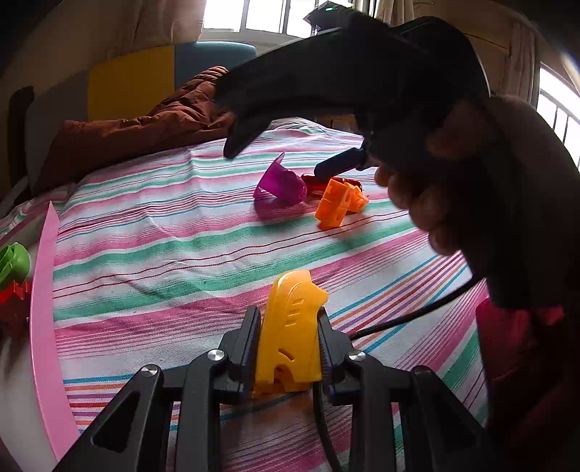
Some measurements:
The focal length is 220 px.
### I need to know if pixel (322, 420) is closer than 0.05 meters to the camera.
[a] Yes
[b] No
[b] No

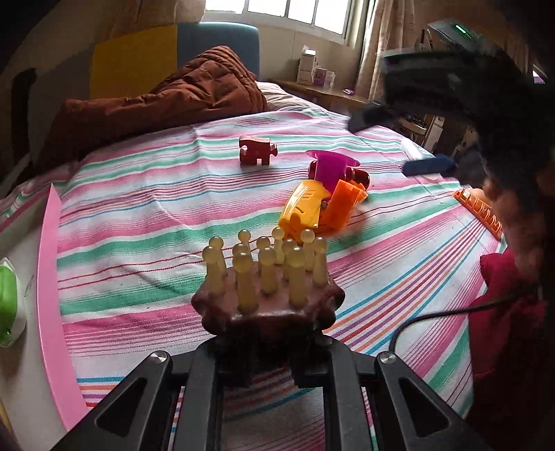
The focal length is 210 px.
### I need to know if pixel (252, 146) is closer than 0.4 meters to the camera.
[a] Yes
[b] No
[a] Yes

